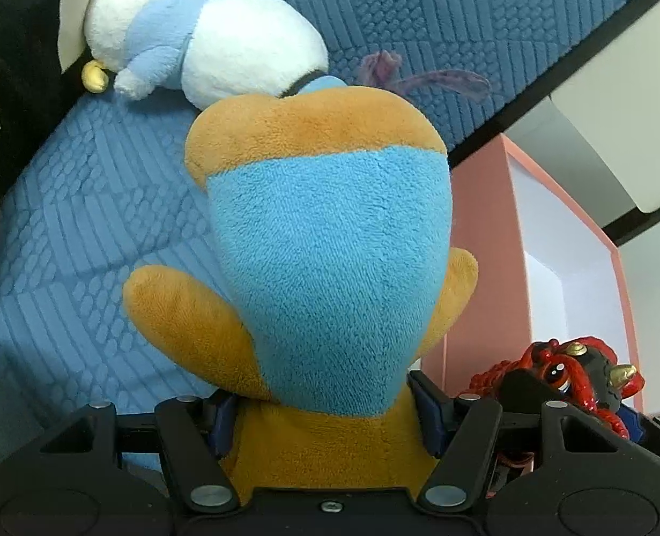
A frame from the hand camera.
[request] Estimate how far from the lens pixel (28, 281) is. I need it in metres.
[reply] Close to 0.222 metres.
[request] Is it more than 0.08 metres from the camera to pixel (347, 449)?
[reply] Yes.
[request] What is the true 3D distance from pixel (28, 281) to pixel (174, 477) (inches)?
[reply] I get 9.4 inches.
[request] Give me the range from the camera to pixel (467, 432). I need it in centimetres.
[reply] 8.3 centimetres.
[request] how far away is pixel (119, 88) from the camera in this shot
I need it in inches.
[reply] The depth is 11.1 inches.
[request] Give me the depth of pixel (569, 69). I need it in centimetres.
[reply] Its depth is about 33.5 centimetres.
